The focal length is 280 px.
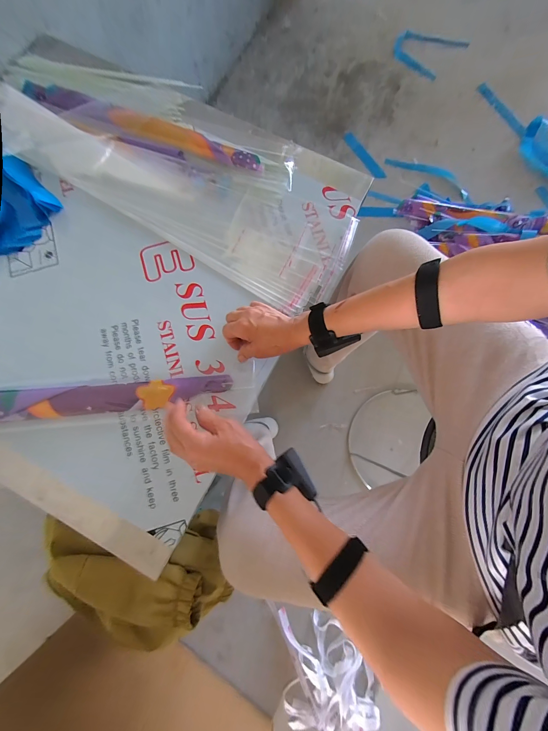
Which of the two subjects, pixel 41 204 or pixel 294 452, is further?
pixel 41 204

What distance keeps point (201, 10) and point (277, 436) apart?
1.436 m

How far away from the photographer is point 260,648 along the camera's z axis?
808 mm

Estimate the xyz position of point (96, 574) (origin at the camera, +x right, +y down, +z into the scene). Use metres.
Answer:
(-0.292, 0.343, 0.457)

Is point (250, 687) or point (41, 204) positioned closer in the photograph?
point (41, 204)

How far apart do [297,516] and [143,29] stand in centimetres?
131.4

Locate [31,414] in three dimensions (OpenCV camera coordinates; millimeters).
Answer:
(-387, 79, 445)

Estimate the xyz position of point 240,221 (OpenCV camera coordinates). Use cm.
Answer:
(-6.2, -26.5, 51.3)

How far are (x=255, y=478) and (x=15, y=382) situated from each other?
44.3 cm

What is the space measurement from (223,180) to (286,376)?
0.549 metres

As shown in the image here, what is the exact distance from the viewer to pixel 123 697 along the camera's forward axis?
2.143 ft

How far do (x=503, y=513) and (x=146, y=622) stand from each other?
0.528 meters

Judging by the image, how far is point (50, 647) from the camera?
2.057 feet

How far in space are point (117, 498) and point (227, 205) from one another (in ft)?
1.762

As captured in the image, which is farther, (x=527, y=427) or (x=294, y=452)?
(x=294, y=452)

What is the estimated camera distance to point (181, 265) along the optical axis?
50.8 centimetres

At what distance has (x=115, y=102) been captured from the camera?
1.802ft

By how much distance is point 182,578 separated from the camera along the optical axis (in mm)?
464

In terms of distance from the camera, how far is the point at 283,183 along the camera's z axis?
522 mm

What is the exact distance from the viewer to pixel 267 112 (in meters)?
1.113

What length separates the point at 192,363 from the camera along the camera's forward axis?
47.8cm

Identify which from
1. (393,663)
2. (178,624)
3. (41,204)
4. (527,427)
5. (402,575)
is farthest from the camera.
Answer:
(41,204)

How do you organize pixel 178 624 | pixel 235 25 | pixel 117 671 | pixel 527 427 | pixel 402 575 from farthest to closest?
pixel 235 25 → pixel 117 671 → pixel 178 624 → pixel 402 575 → pixel 527 427
